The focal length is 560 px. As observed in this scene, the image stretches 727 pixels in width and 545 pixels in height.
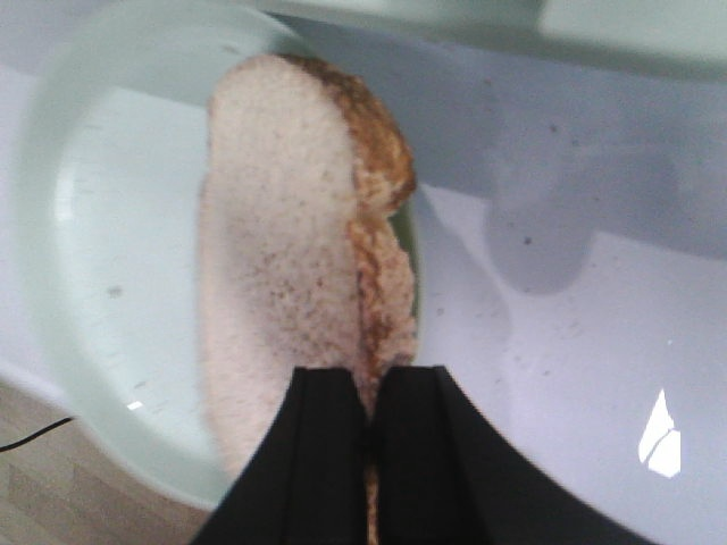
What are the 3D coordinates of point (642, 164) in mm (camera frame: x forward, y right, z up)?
(157, 79, 27)

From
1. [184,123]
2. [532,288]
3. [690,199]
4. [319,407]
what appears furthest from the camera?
[184,123]

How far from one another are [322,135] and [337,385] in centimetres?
6.0

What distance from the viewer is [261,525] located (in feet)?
0.23

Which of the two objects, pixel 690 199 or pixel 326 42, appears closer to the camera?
pixel 690 199

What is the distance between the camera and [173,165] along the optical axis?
222 mm

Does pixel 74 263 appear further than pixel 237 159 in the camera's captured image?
Yes

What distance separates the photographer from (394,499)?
0.08m

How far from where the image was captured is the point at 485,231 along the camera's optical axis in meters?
0.18

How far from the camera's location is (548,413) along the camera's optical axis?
0.18 m

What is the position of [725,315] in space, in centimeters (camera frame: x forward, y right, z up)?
(15.5, 10.0, -1.5)

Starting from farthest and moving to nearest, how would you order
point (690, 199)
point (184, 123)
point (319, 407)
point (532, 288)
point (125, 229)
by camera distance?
point (125, 229)
point (184, 123)
point (532, 288)
point (690, 199)
point (319, 407)

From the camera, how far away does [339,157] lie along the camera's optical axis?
4.95 inches

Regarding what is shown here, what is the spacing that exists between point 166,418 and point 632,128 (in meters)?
0.21

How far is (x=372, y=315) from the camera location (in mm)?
111

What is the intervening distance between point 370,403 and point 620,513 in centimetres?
11.6

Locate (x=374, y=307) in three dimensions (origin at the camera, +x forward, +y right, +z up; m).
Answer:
(0.112, 0.003, -0.010)

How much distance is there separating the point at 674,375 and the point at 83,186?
0.773ft

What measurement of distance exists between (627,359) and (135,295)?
192 millimetres

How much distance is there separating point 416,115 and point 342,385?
108 millimetres

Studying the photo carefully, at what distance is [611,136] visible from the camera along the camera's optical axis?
6.28 inches

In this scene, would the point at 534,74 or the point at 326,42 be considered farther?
the point at 326,42

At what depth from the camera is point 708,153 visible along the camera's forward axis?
15.1 cm
